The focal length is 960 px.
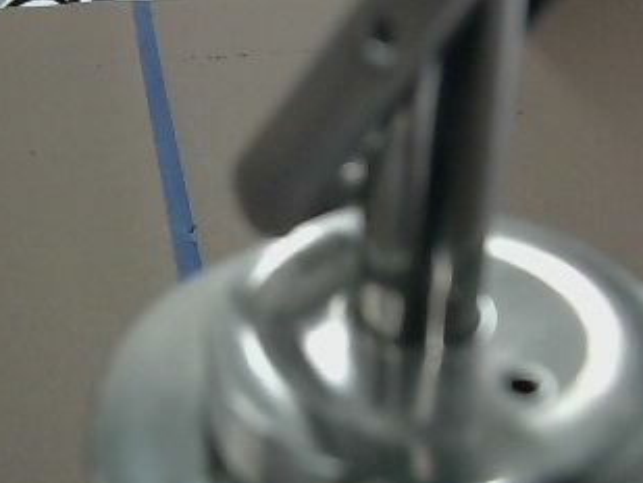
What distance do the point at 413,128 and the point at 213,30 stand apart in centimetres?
42.5

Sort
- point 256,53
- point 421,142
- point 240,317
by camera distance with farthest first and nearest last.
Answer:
point 256,53 > point 240,317 > point 421,142

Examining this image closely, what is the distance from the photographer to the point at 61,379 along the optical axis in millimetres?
323

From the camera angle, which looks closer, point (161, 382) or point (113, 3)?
point (161, 382)

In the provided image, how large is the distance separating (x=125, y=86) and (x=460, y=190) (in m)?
0.374

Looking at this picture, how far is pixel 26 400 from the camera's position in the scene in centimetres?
31.4

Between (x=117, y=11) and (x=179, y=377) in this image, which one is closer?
(x=179, y=377)

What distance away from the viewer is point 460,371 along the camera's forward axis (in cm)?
14.2

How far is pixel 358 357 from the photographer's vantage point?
0.144 m

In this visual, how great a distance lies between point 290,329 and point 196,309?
0.087ft

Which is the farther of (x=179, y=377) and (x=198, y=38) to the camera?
(x=198, y=38)

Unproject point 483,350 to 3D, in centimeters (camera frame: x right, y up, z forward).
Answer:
(2.4, -1.6, 14.5)

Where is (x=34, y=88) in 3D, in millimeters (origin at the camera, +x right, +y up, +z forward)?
(-143, 76, 475)

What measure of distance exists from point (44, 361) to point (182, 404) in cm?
19.3

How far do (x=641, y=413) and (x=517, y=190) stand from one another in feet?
0.966

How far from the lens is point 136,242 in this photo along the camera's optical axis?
383 mm

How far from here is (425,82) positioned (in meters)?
0.125

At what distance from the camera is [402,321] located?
0.145 metres

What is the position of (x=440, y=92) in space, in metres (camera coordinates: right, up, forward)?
(0.015, 0.019, 0.125)

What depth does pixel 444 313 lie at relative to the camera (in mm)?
144

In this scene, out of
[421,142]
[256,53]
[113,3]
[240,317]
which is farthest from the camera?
[113,3]

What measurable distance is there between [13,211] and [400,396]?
0.294 meters

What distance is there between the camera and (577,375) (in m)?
0.142
